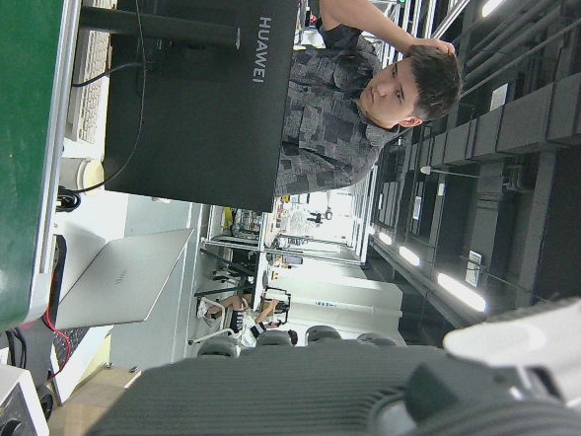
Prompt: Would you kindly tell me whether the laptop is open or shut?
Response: The laptop is open.

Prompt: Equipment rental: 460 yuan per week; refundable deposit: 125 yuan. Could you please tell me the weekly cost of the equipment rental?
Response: The equipment rental costs 460 yuan per week.

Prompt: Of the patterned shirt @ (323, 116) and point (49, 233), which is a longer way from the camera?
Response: The patterned shirt @ (323, 116)

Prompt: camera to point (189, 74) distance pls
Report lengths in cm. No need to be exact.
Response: 78 centimeters

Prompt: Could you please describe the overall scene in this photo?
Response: The photo, which appears turned on its side, shows a busy indoor workspace with a green surface, a monitor, a laptop and a keyboard. A man in a patterned shirt is behind the monitor with a hand to his head, and more desks and chairs are in the background. Bright lights and ducts run along the dark ceiling.

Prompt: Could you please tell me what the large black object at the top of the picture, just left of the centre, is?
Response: It is a Huawei monitor seen from the back.

